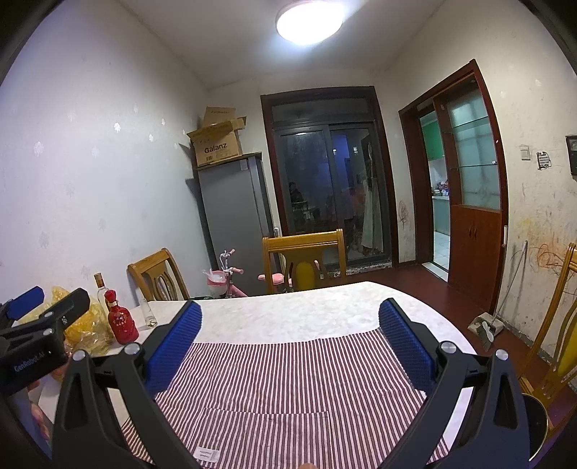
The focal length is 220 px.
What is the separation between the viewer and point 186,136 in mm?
1797

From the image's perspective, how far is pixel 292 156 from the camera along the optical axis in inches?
104.95

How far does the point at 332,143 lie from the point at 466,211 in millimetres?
1815

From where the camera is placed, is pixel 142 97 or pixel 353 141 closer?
pixel 142 97

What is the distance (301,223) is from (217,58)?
2279 millimetres

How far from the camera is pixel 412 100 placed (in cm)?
201.6

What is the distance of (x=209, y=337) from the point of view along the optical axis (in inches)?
23.99

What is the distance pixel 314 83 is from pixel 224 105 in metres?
1.202

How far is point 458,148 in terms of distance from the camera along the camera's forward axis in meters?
1.667

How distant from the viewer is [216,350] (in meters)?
0.545

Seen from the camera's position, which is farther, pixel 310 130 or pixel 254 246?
pixel 310 130

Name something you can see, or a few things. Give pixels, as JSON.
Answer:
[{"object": "small glass", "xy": [148, 312]}]

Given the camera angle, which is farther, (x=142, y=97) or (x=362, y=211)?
(x=362, y=211)

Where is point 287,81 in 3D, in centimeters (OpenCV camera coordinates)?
(-5.0, -201.3, 233.0)

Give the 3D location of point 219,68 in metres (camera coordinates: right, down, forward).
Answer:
(-0.823, -1.942, 1.876)

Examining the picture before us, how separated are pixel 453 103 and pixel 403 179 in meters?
1.263

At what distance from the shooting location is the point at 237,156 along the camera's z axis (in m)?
1.809

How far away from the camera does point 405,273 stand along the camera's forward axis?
2.545 meters
